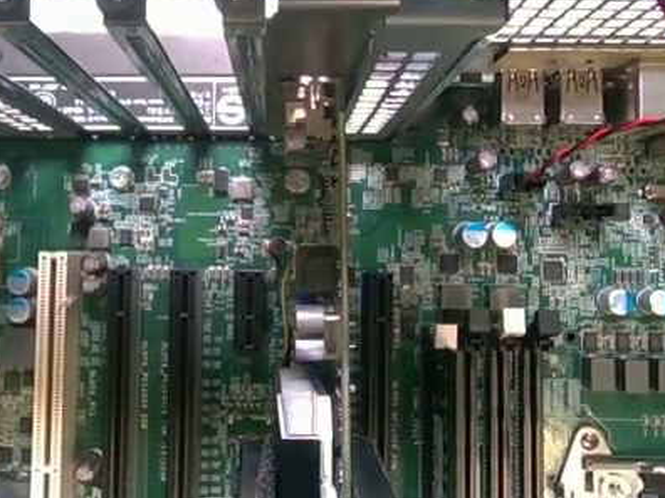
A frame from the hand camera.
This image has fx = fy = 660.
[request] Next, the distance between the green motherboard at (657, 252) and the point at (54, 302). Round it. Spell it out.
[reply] nineteen centimetres
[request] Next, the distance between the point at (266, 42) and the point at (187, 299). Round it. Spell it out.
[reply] eleven centimetres
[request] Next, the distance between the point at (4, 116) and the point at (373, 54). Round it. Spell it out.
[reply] twelve centimetres
